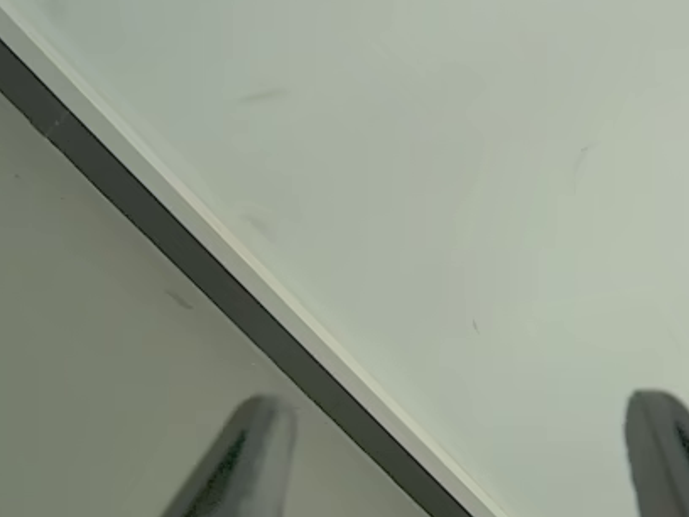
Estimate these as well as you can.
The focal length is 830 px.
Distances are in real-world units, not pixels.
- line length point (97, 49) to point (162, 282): 21.0 cm
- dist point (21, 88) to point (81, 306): 21.0 cm
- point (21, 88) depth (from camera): 78.0 cm
